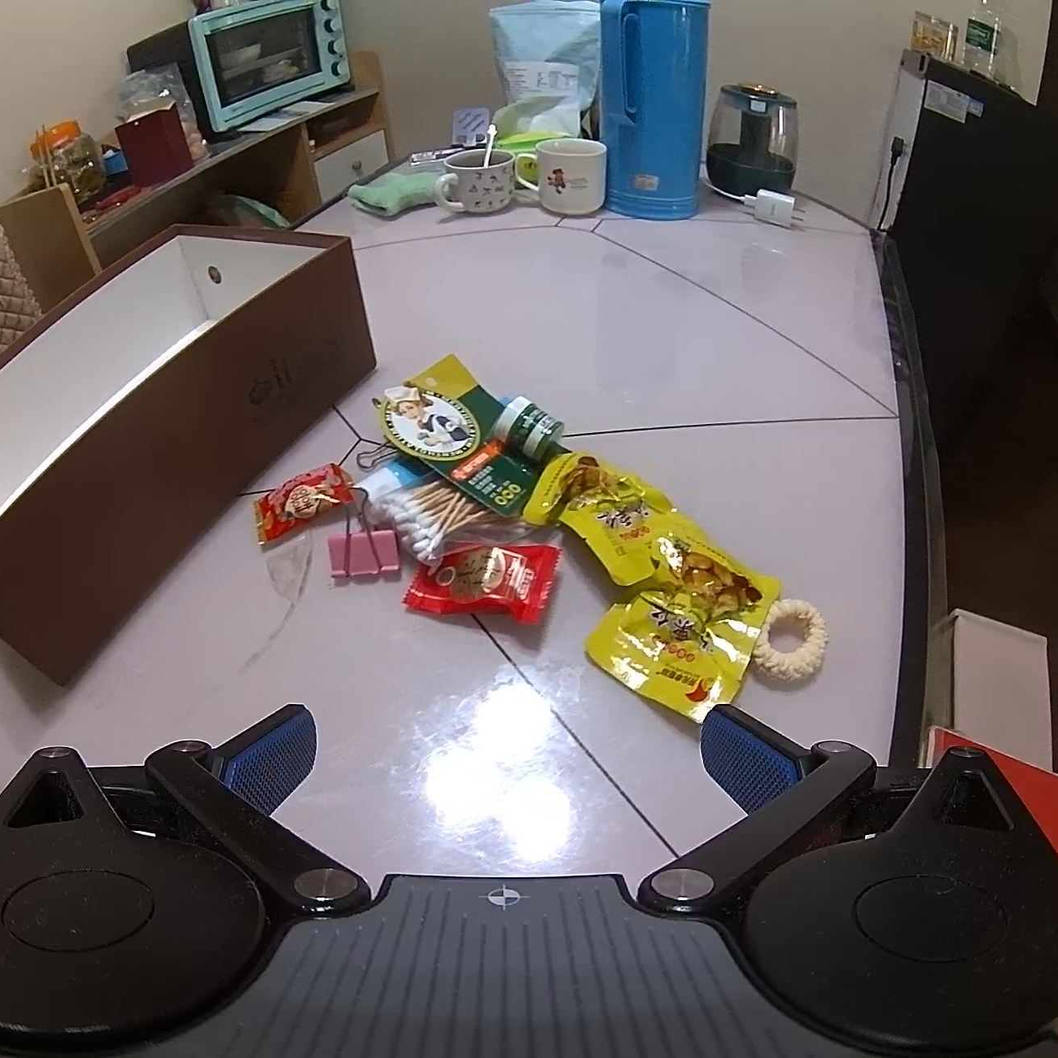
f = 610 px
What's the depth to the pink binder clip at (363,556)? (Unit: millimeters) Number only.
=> 346
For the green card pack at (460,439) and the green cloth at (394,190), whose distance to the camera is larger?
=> green cloth
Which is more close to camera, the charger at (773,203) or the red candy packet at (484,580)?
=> red candy packet
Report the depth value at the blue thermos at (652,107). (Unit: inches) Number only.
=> 20.4
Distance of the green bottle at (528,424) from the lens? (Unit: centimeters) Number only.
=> 36.5
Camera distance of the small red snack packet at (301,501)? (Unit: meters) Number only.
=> 0.369
